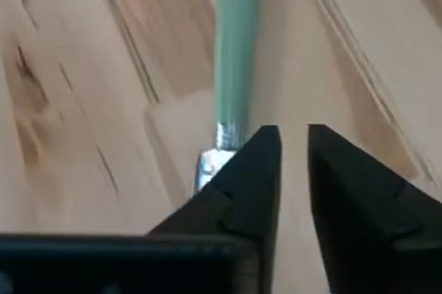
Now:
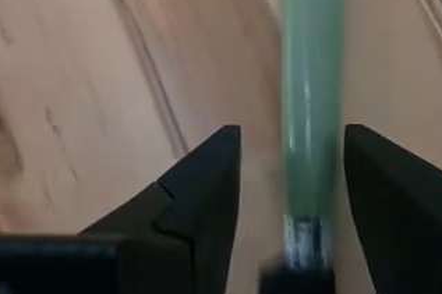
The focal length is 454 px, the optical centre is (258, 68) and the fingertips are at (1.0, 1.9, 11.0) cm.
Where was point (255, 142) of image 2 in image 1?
[199, 84]
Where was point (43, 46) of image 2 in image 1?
[59, 29]
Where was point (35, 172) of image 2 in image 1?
[55, 105]
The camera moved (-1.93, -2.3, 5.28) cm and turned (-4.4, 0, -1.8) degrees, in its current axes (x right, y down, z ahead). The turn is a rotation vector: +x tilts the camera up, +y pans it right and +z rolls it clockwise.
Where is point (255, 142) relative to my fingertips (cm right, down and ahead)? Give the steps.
Same point in image 1: (199, 84)
Lens distortion: small
Without the rotation = (199, 84) rotated by (4.4, 0, 1.8) degrees = (199, 47)
Disparity in y = 47 - 142 = -95 px
Pixels from centre = 47 - 68 = -21 px
Depth = (focal length * move down - pixels from centre * move ahead) / disparity = (454 * (-2.3) - (-21) * 5.28) / (-95) = (-1044.2 - (-110.88)) / (-95) = -933.32 / (-95) = 9.8 cm
Right of the camera = (x - centre x) * depth / focal length = (255 - 258) * 9.8 / 454 = -0.1 cm
Down from the camera = (y - centre y) * depth / focal length = (142 - 68) * 9.8 / 454 = 1.6 cm
From the fingertips = (right, down, depth) - fingertips = (-0.1, 1.6, 9.8) - (1.0, 1.9, 11.0) = (-1.1, -0.3, -1.2) cm
Would closing now pinch that exact spot? yes
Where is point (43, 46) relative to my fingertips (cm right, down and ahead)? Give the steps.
Same point in image 1: (59, 29)
Lens distortion: small
Without the rotation = (59, 29) rotated by (4.4, 0, 1.8) degrees = (59, -13)
Disparity in y = -13 - 46 = -59 px
Pixels from centre = -13 - 68 = -81 px
Depth = (focal length * move down - pixels from centre * move ahead) / disparity = (454 * (-2.3) - (-81) * 5.28) / (-59) = (-1044.2 - (-427.68)) / (-59) = -616.52 / (-59) = 10.4 cm
Right of the camera = (x - centre x) * depth / focal length = (43 - 258) * 10.4 / 454 = -4.9 cm
Down from the camera = (y - centre y) * depth / focal length = (46 - 68) * 10.4 / 454 = -0.5 cm
From the fingertips = (right, down, depth) - fingertips = (-4.9, -0.5, 10.4) - (1.0, 1.9, 11.0) = (-5.9, -2.4, -0.6) cm
Would closing now pinch that exact spot? no
